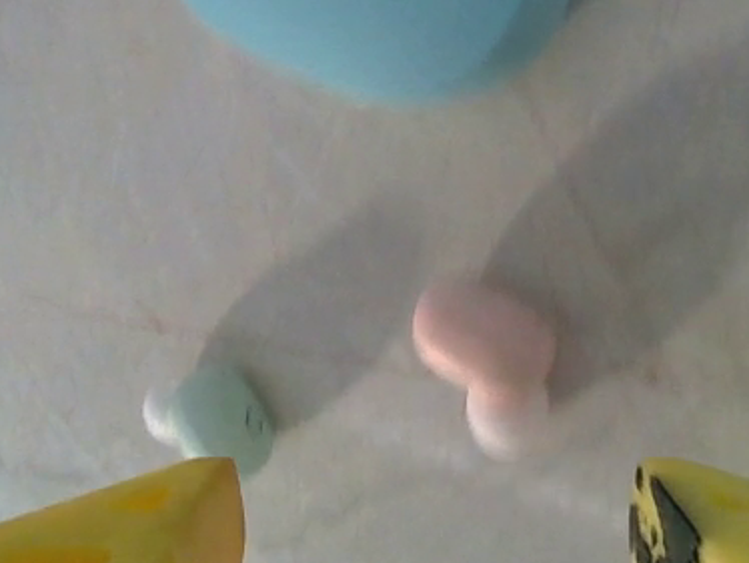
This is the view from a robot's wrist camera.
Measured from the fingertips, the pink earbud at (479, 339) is 33 millimeters away.
